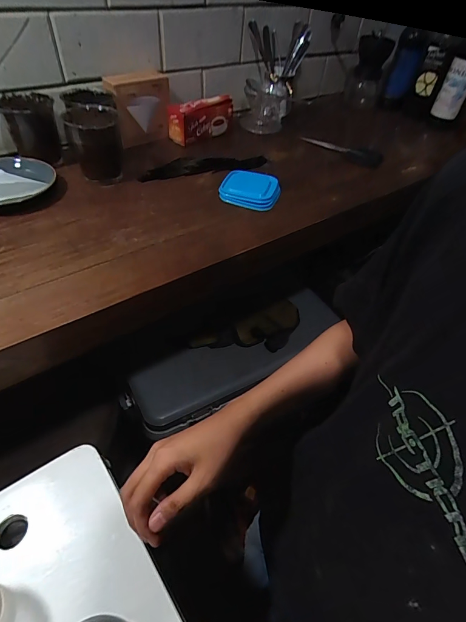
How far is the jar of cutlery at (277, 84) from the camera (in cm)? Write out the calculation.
Edge pixels: (268, 25), (260, 135)
True size ≈ 24.8 cm
Size in the image = √((268 − 260)² + (135 − 25)²) = 110 px
Focal length ≈ 350 px
Depth = focal length × true size / size in the image = 350 × 24.8 / 110 = 78.9 cm
